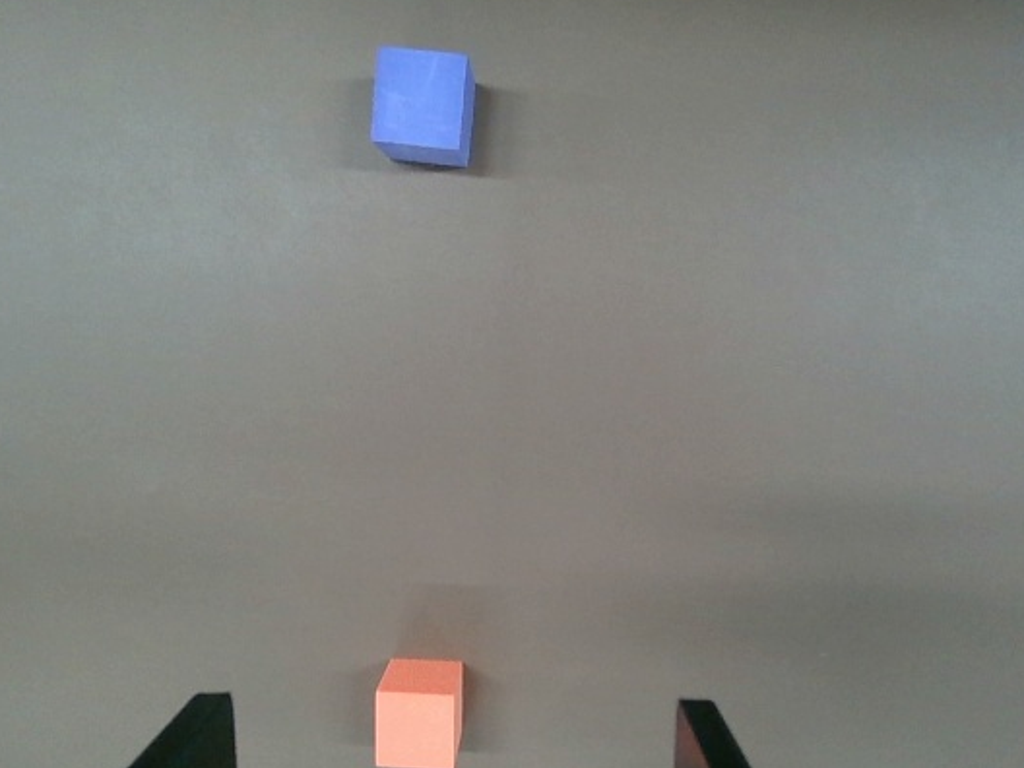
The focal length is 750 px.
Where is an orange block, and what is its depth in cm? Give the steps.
Position in the image: (421, 689)
Opposite edges: (375, 711), (460, 716)
Span in the image = √((460 − 375)² + (716 − 711)²) = 85 px
True span ≈ 6.4 cm
Distance from the camera = focal length × true span ÷ span in the image = 750 × 6.4 ÷ 85 = 56.5 cm
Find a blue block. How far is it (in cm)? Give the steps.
Position in the image: (425, 88)
Opposite edges: (373, 102), (472, 110)
Span in the image = √((472 − 373)² + (110 − 102)²) = 99 px
True span ≈ 6.5 cm
Distance from the camera = focal length × true span ÷ span in the image = 750 × 6.5 ÷ 99 = 49.2 cm
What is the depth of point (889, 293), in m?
0.556
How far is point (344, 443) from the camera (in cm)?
59.0
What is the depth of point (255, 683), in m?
0.627
